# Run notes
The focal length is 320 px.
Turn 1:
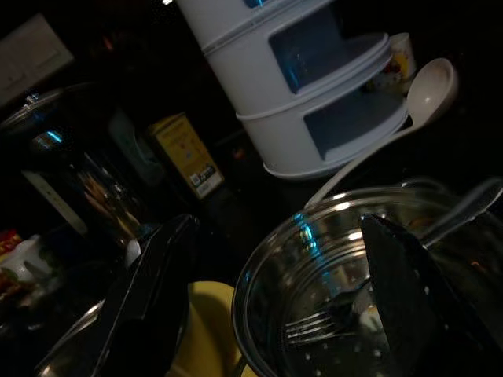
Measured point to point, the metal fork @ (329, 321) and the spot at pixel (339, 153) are 10.8 inches apart.
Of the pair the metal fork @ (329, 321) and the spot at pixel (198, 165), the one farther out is the spot at pixel (198, 165).
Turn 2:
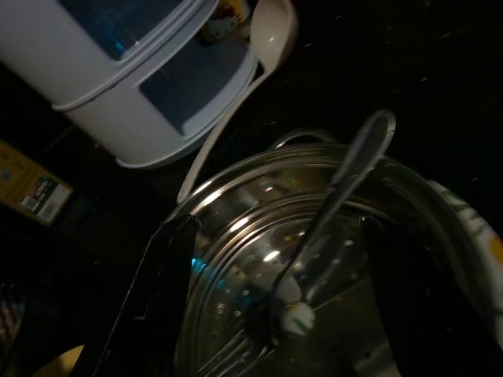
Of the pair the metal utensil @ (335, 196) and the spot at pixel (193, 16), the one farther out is the spot at pixel (193, 16).
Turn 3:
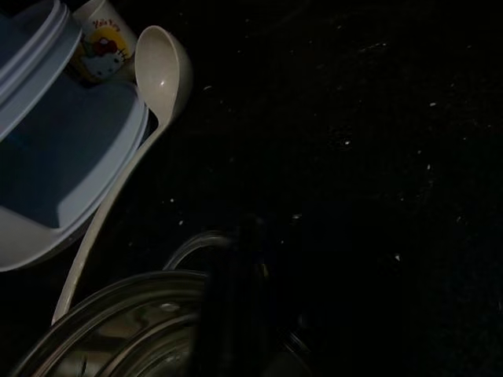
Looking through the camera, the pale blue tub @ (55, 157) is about 12.9 inches away.
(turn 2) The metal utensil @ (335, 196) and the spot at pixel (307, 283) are 2.2 inches apart.
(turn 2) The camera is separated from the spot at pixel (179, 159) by 15.2 inches.
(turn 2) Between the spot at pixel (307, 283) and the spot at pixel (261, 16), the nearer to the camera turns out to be the spot at pixel (307, 283).
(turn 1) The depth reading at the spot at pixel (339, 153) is 18.0 inches.
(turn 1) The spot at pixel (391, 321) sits 3.3 inches from the camera.
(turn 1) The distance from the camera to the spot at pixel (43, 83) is 23.4 inches.
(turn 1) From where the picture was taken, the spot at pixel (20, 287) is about 22.2 inches away.
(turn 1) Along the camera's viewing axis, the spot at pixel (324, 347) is 8.6 inches out.
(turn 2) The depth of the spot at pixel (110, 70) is 12.2 inches.
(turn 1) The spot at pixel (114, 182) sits 17.5 inches from the camera.
